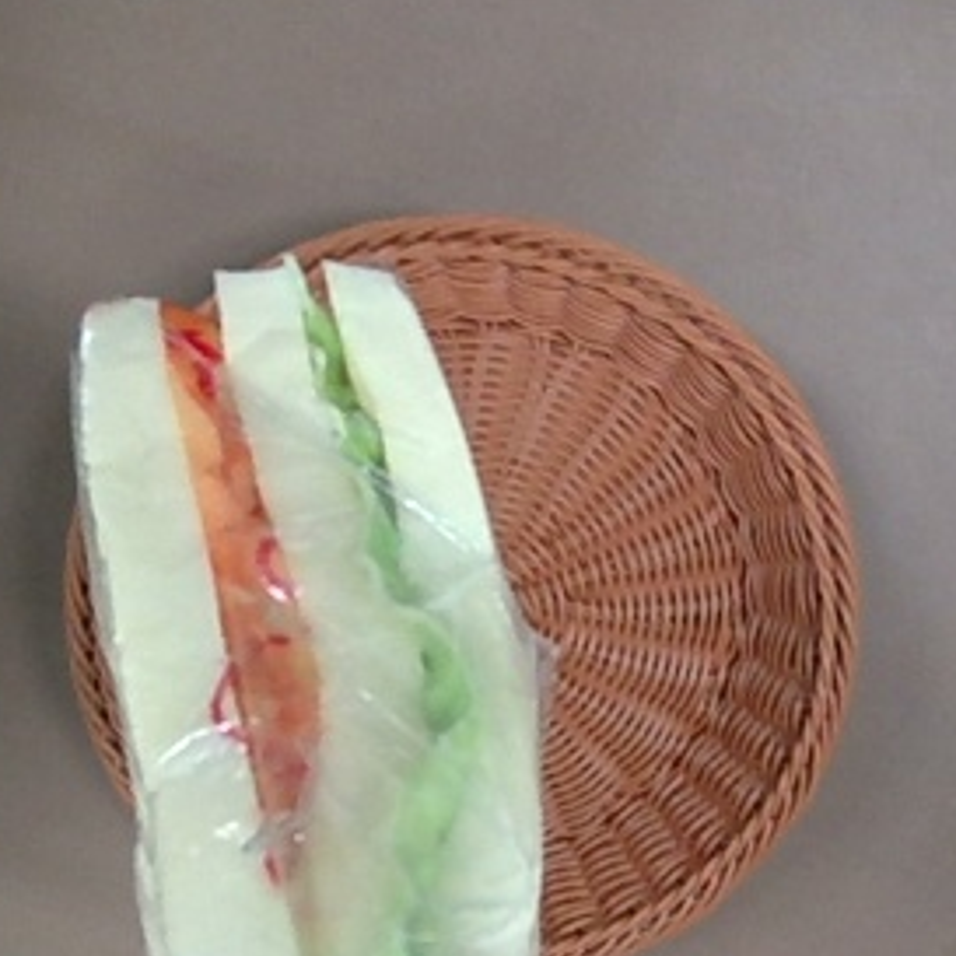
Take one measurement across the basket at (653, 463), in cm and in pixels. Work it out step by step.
True size ~ 25.9 cm
Edge pixels: (518, 223), (741, 879)
Apparent size = sqrt((741 - 518)**2 + (879 - 223)**2) = 693 px
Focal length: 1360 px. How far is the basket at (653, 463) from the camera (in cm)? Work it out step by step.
Depth = focal length * true size / apparent size = 1360 * 25.9 / 693 = 50.8 cm
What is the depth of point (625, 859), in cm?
54.8
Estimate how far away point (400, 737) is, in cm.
12.3
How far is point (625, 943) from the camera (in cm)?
53.2
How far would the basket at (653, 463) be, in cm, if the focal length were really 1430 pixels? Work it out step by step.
Depth = focal length * true size / apparent size = 1430 * 25.9 / 693 = 53.4 cm
